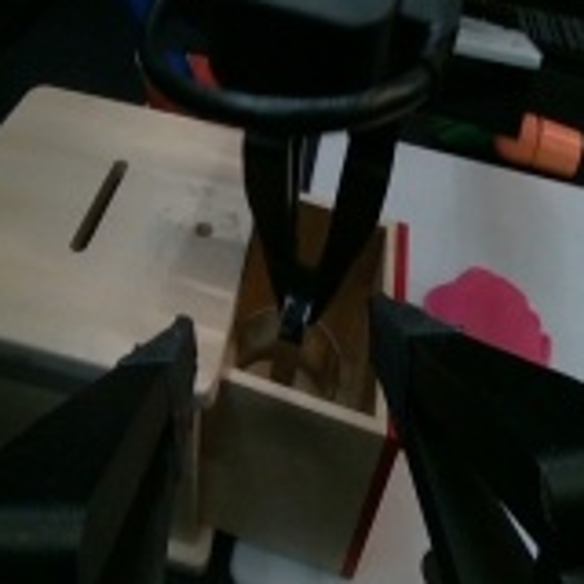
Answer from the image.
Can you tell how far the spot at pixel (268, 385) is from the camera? 23.2 cm
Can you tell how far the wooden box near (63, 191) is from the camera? 26.9 cm
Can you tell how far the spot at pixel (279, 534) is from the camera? 28.2 cm
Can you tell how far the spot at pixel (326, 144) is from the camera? 52.6 cm
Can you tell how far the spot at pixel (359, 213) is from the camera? 22.5 cm
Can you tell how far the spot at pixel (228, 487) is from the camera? 26.9 cm
